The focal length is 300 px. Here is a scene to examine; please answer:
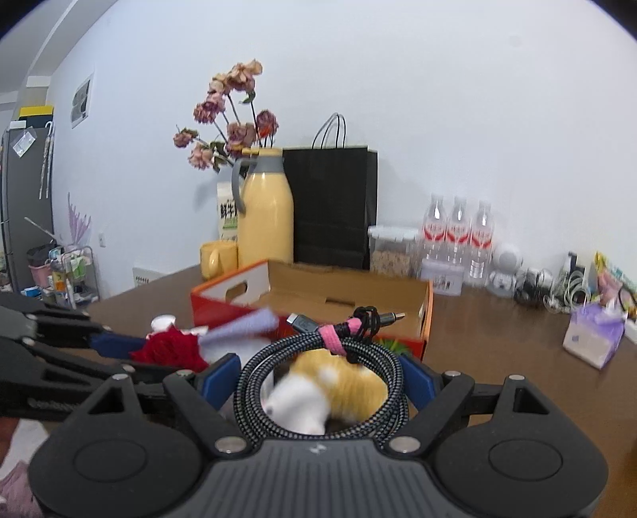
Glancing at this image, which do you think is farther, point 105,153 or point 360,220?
point 105,153

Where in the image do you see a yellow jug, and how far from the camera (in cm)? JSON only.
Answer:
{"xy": [267, 215], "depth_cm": 65.3}

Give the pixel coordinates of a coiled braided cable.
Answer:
(319,359)

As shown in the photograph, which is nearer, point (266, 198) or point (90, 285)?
point (266, 198)

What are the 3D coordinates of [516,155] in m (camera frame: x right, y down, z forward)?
(0.510, -0.342, 0.582)

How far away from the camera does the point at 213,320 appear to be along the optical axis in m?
0.398

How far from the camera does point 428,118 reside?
650 millimetres

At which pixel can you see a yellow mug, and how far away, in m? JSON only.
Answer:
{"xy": [217, 259], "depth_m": 0.641}

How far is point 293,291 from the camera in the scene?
59.6 cm

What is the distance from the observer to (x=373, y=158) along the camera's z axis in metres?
0.685

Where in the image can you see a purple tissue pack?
[593, 339]

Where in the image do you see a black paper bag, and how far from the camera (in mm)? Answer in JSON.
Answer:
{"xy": [331, 207], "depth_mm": 726}

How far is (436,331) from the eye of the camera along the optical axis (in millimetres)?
465

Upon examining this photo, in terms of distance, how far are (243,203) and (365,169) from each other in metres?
0.293

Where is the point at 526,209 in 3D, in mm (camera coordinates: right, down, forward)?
(540, -203, 612)

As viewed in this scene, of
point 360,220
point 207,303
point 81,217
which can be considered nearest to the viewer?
point 207,303

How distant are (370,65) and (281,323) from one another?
764mm

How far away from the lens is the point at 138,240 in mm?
1264

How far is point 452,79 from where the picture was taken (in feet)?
1.918

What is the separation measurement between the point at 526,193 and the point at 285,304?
662 millimetres

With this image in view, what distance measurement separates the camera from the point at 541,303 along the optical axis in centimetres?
57.2

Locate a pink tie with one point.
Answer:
(333,337)

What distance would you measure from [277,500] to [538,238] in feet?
2.751
